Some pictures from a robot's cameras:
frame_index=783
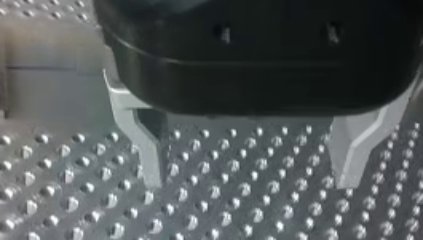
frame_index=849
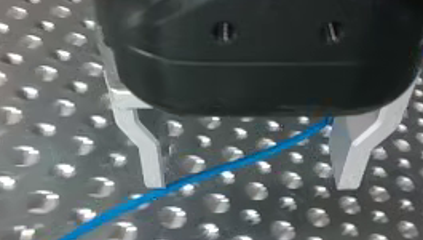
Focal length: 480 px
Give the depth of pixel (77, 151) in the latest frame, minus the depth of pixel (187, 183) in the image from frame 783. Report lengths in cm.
-10.1
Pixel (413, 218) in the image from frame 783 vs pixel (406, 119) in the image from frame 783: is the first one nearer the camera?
yes
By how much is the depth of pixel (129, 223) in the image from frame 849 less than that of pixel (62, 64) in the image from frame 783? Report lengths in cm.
17.5
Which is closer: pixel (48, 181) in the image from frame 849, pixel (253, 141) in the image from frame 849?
pixel (48, 181) in the image from frame 849
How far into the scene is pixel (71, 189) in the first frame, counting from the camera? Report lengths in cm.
25.9
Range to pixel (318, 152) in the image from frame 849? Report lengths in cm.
22.6
